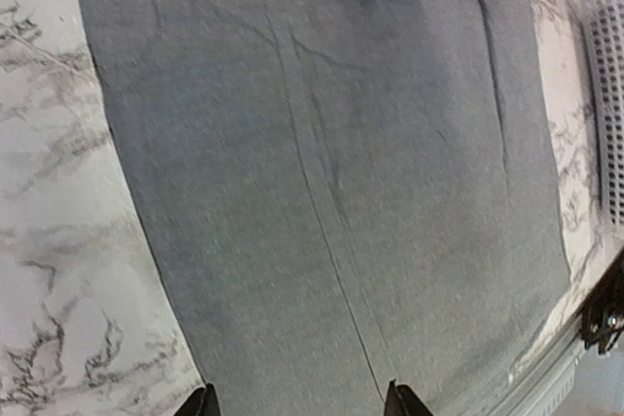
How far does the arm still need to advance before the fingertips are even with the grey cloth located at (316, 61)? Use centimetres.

about 15.2 cm

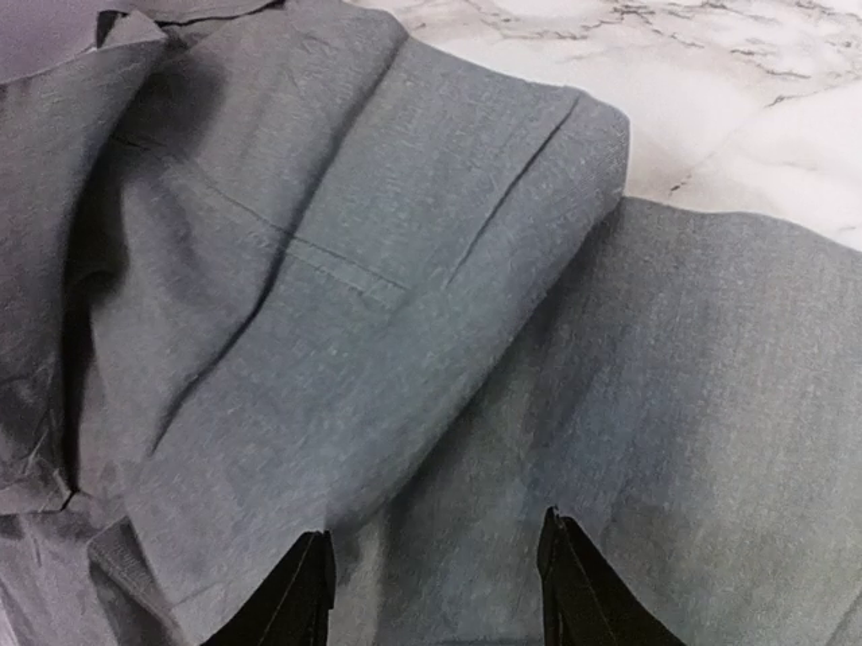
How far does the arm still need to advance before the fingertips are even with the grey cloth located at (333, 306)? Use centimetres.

about 7.0 cm

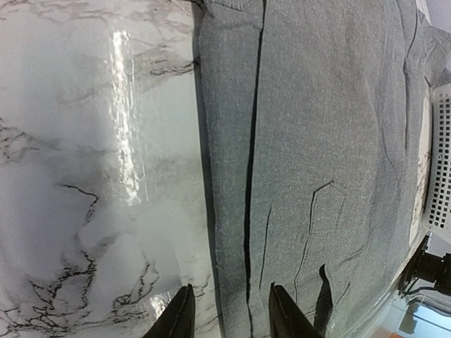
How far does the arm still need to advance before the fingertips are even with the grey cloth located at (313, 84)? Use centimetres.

about 6.7 cm

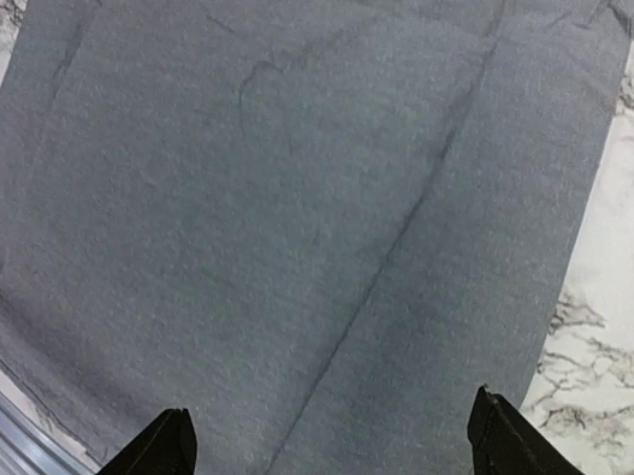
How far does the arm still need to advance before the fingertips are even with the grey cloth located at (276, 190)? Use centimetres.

about 13.0 cm

